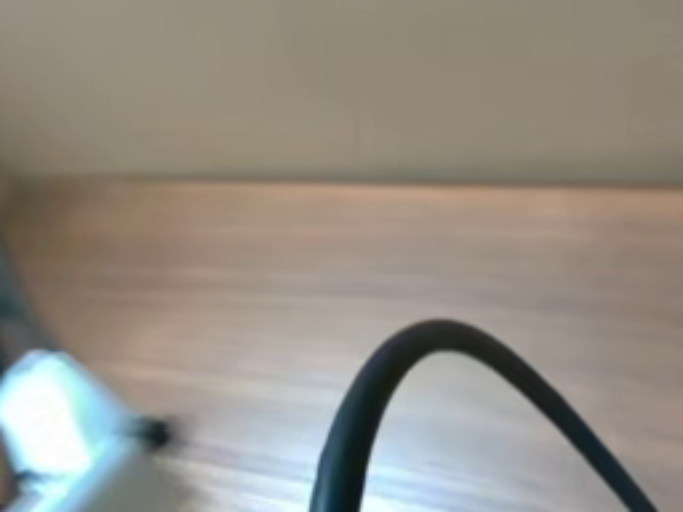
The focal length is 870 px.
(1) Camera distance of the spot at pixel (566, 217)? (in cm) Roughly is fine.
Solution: It's about 58 centimetres away.
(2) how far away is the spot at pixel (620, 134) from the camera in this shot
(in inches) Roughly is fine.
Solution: It's about 21 inches away.
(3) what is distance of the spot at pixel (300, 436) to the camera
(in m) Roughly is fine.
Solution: I'd say 0.58 metres.
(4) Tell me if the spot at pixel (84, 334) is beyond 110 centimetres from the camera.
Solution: no
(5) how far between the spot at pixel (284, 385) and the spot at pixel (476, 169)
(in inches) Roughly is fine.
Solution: Approximately 8 inches.
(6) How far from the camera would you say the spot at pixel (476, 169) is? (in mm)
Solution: It's about 634 millimetres away.
